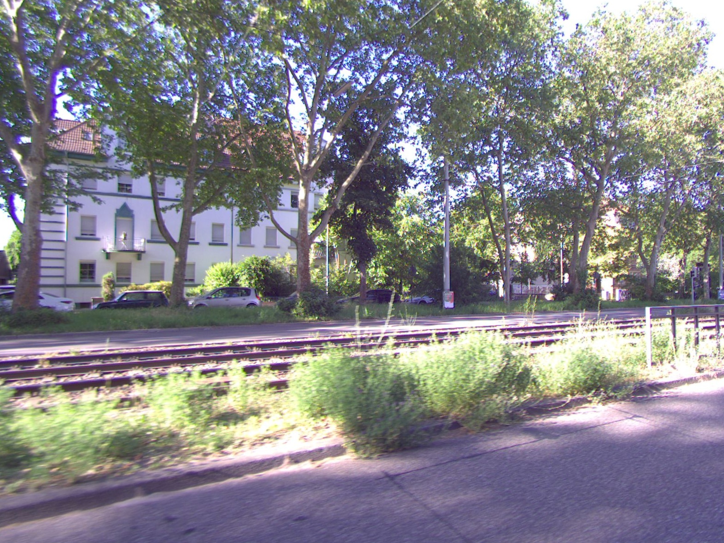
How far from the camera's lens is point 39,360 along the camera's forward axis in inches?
364

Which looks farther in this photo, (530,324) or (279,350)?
(530,324)

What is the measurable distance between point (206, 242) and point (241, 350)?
31.3 meters

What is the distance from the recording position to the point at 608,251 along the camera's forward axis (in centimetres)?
6041

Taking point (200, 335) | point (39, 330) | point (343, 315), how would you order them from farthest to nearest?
1. point (343, 315)
2. point (39, 330)
3. point (200, 335)

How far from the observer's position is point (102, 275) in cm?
3171

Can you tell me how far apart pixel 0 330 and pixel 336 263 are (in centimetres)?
2822

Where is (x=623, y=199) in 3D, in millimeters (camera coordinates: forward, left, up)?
(39919, -23878, 6335)

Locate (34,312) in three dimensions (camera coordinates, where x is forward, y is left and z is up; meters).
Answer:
(16.18, 10.96, -1.34)

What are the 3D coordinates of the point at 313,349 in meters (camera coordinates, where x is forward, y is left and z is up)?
(10.29, 1.07, -1.68)

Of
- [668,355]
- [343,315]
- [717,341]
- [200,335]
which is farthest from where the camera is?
[343,315]

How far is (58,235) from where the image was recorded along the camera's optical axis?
34.2 m

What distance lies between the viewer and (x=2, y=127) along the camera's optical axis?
1659 centimetres

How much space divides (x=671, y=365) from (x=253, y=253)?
3281 cm

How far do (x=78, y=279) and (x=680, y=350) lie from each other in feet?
124

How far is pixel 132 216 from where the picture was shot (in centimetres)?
3645

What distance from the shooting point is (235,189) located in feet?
107

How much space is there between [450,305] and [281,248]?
21.7 metres

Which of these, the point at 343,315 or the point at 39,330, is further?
the point at 343,315

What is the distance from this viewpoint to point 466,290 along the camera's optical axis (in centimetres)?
2886

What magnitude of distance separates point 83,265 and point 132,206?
7084 mm

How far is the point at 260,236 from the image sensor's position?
40.9 meters

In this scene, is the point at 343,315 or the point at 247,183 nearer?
the point at 343,315
